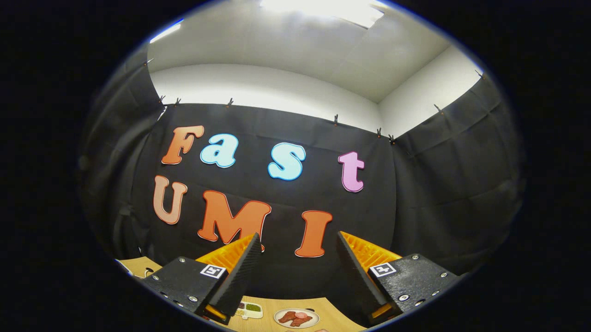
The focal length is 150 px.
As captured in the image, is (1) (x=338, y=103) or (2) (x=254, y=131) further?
(1) (x=338, y=103)

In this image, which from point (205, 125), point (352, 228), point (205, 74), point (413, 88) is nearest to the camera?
point (352, 228)

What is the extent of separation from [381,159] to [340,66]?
161.6 cm

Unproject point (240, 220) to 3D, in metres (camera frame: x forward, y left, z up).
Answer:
(0.660, 0.287, -0.270)

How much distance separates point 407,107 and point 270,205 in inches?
72.95

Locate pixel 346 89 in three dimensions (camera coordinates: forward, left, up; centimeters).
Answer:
(192.5, -71.2, 145.2)

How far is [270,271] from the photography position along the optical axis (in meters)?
0.58

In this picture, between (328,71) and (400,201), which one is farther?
(328,71)

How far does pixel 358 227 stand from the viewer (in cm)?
76.4

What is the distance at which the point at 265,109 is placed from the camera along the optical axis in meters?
1.01

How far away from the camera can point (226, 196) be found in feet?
2.28

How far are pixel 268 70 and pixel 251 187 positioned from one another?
2.05 meters

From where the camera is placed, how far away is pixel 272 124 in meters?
0.95

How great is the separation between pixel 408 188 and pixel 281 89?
70.28 inches

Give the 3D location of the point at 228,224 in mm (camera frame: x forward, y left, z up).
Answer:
(639, 347, -295)

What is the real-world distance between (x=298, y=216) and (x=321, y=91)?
1.84 meters

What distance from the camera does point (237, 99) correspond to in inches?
53.71

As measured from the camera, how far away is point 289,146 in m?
0.90

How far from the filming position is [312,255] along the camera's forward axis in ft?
2.16

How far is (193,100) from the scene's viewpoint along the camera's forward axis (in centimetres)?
119.7

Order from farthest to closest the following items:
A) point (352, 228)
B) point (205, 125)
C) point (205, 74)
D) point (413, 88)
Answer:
1. point (205, 74)
2. point (413, 88)
3. point (205, 125)
4. point (352, 228)

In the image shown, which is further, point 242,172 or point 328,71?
point 328,71

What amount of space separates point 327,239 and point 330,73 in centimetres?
226.5
